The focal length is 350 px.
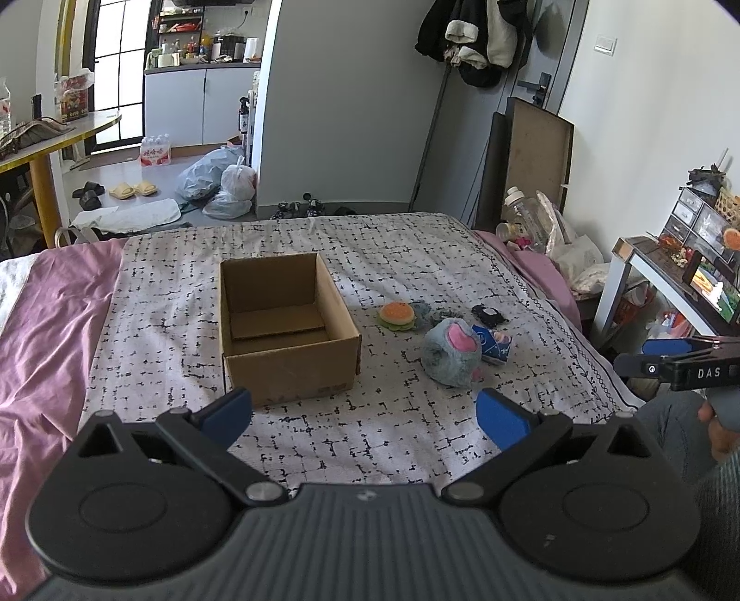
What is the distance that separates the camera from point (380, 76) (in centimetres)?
145.0

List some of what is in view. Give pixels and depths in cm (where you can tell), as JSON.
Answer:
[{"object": "burger-shaped plush", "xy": [397, 315], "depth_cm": 56.0}, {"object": "grey-and-pink plush paw", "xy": [451, 353], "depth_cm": 45.8}, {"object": "bed", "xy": [416, 258], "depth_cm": 77.3}, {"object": "blue tissue pack", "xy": [492, 344], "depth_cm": 52.8}, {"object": "white side table", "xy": [665, 281]}]

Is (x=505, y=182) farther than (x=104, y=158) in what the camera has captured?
No

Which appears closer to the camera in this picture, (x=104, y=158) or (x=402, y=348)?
(x=402, y=348)

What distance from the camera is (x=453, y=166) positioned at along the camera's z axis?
66.22 inches

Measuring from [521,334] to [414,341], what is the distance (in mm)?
235

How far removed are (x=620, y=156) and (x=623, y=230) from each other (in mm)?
259

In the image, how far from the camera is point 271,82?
1.29m

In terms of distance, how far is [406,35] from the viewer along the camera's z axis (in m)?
1.31

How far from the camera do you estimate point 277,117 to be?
1.43m

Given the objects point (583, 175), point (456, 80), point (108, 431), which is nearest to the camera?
point (108, 431)

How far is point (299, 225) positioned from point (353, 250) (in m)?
0.16

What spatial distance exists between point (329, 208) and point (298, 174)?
0.27 m

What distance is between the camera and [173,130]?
85.25 inches

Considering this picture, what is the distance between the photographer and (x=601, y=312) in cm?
75.0

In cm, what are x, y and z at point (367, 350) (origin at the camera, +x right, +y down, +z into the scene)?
(0.3, 6.3, 52.0)

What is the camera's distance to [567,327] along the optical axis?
649 millimetres

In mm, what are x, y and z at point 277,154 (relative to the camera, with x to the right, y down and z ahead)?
(-439, -770, 1564)
